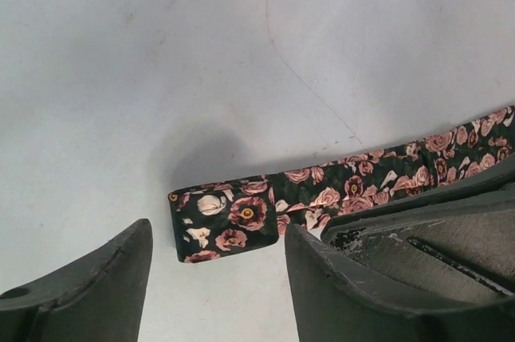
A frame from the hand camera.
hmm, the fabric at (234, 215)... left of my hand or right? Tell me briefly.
For alignment with the fabric at (234, 215), the direction of travel is right.
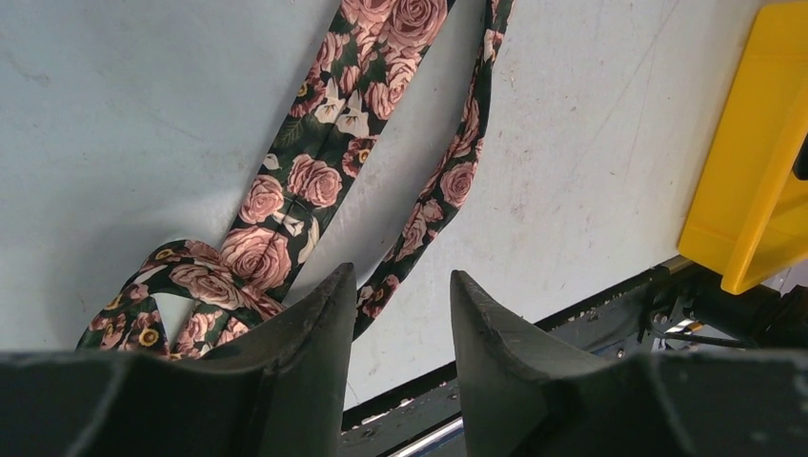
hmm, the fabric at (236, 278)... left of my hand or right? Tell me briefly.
For alignment with the fabric at (236, 278), the direction of travel is left.
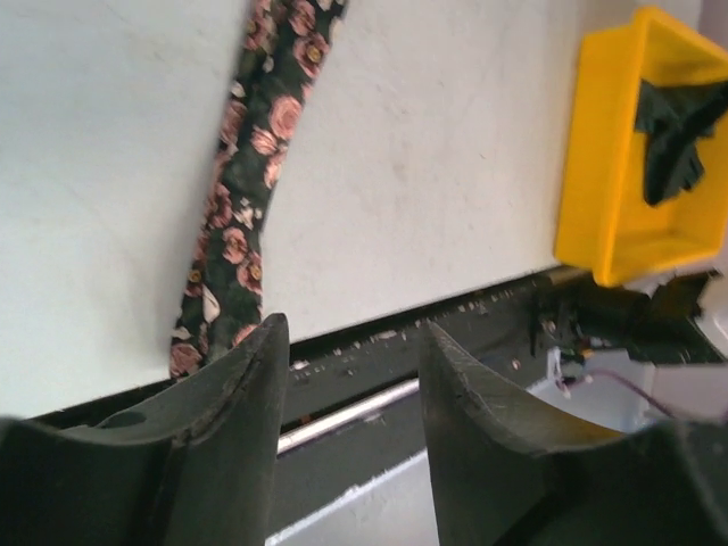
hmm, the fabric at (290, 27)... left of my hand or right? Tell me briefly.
For alignment with the fabric at (290, 27), the direction of travel is left.
